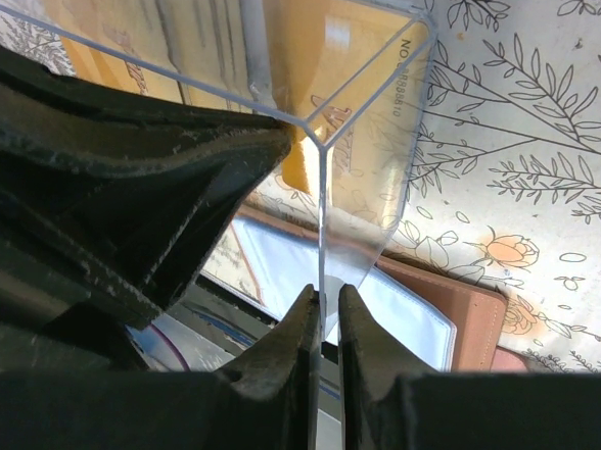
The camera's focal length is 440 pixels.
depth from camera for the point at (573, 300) 0.156 meters.
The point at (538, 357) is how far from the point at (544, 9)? 0.150 meters.
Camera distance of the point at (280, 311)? 0.307 meters.
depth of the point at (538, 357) 0.190 meters.
